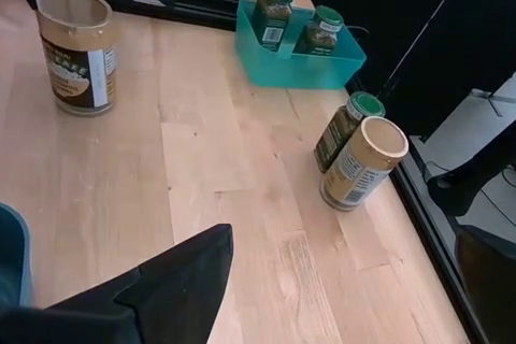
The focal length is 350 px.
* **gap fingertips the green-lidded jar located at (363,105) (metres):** 0.31
